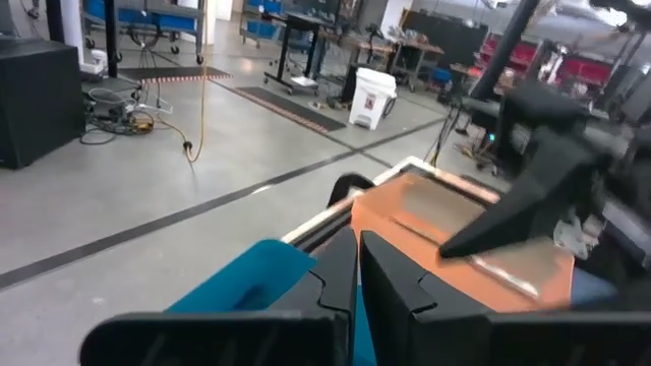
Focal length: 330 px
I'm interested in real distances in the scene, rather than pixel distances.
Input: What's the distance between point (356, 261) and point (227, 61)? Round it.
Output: 560 centimetres
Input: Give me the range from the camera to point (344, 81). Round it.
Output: 476 centimetres
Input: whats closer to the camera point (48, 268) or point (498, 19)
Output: point (48, 268)
